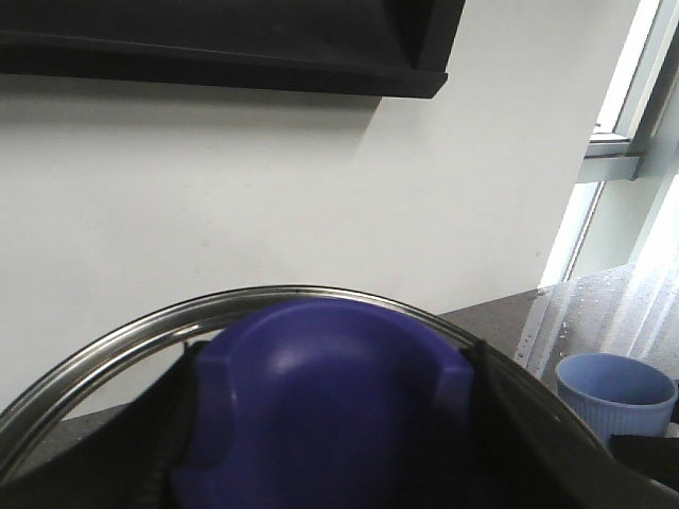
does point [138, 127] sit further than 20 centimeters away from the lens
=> yes
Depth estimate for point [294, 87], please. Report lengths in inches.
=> About 14.5 inches from the camera.
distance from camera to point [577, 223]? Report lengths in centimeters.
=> 158.4 centimeters or so.
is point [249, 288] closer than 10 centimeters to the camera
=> no
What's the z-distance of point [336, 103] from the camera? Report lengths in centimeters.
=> About 46.8 centimeters.
